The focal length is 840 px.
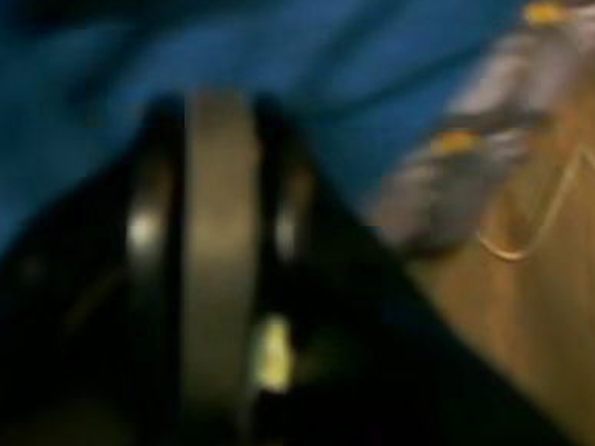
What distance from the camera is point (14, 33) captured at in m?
0.108

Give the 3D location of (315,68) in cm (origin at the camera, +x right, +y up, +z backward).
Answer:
(0.2, 2.5, -13.3)

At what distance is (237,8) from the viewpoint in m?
0.121

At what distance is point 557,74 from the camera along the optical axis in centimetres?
18.0

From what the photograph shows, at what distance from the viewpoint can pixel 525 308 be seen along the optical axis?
124.9cm

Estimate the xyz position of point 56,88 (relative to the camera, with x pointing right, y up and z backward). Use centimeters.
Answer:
(-3.3, 1.8, -11.1)

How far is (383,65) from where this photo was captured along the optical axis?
14.4 centimetres

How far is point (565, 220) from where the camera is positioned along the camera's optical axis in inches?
49.99

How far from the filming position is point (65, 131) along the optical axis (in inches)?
4.37

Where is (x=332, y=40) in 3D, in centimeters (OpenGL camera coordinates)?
(0.5, 2.9, -13.3)

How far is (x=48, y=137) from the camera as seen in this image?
109 millimetres

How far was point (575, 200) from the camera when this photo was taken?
4.189 ft
